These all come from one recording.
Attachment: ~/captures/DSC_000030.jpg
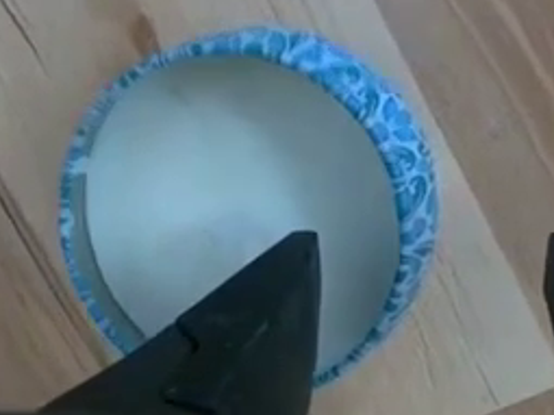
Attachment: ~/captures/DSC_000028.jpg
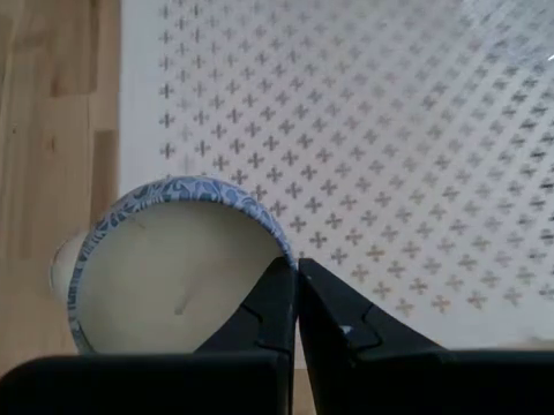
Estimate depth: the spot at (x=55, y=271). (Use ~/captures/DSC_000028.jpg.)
About 10.7 inches from the camera.

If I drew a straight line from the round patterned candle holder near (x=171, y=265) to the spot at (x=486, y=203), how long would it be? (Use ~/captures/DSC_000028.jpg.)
Straight line: 5.6 inches.

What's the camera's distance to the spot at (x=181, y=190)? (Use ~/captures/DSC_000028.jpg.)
About 4.2 inches.

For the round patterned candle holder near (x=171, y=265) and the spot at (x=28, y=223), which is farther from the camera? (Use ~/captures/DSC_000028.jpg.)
The spot at (x=28, y=223) is farther.

